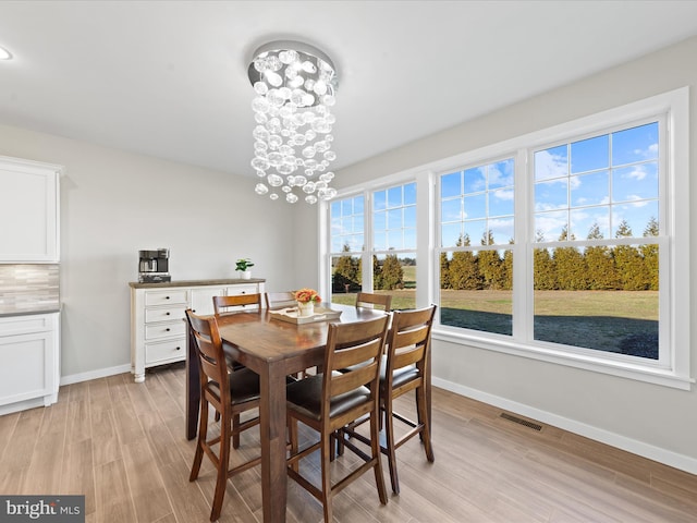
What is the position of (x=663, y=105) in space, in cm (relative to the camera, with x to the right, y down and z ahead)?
(210, -104, 201)

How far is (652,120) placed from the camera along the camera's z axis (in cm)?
214

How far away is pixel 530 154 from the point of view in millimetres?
2678

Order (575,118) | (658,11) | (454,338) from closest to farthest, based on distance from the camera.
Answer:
(658,11), (575,118), (454,338)

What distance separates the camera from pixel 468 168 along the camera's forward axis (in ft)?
10.3

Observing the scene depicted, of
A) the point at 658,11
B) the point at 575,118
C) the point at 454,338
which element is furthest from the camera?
the point at 454,338

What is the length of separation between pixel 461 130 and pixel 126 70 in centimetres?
288

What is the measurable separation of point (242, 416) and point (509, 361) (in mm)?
2431

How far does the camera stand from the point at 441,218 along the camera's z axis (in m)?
3.39

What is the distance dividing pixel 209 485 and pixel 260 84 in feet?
8.17

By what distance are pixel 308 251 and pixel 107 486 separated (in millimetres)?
3656

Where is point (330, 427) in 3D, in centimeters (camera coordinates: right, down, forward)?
(-9, 82, 148)

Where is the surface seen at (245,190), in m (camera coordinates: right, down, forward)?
(-1.62, -1.12, 4.73)

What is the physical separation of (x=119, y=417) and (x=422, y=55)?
3729 mm

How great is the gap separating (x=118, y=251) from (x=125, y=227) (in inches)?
12.0

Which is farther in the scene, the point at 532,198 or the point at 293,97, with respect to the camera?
the point at 532,198

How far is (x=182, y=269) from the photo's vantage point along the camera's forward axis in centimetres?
409

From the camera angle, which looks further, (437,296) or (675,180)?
(437,296)

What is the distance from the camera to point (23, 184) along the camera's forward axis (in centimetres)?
282

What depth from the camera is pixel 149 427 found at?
7.99ft

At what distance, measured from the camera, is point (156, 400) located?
2918mm

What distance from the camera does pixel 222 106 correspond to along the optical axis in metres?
2.67
